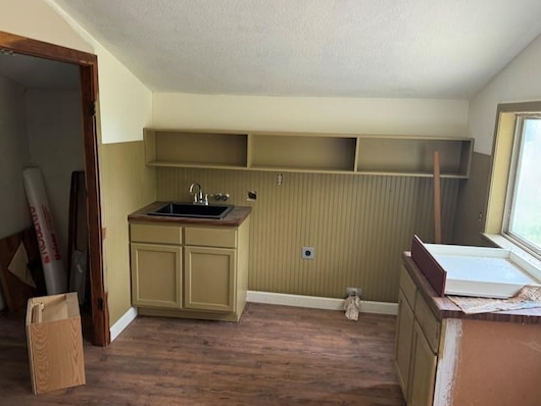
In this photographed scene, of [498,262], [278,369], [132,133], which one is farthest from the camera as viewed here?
[132,133]

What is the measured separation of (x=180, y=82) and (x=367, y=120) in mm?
1535

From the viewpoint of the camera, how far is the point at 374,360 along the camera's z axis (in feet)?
9.92

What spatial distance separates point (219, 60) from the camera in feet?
10.0

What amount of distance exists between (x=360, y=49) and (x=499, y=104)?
0.99 meters

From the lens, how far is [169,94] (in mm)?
3779

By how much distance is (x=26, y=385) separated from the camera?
2.61 meters

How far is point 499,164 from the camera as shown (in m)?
2.89

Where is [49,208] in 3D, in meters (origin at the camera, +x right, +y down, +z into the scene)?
(-1.95, 0.05, 3.88)

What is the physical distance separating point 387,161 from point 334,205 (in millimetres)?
561

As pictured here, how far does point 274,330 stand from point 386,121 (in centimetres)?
189

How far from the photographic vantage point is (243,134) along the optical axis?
11.8ft

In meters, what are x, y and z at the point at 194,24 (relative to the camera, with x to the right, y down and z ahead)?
(-0.44, -1.02, 2.58)

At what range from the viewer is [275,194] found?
380 centimetres

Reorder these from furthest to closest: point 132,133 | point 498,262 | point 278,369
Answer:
point 132,133 > point 278,369 > point 498,262

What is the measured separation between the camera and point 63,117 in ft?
12.5

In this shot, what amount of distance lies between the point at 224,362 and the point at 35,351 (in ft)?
3.77

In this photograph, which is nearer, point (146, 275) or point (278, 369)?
point (278, 369)

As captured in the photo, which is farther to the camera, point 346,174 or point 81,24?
point 346,174

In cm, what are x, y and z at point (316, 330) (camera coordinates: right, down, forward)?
(37, 101, 346)

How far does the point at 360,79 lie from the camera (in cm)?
322

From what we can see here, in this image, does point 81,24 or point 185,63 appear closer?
point 81,24

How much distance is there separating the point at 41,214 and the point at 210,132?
5.26 ft
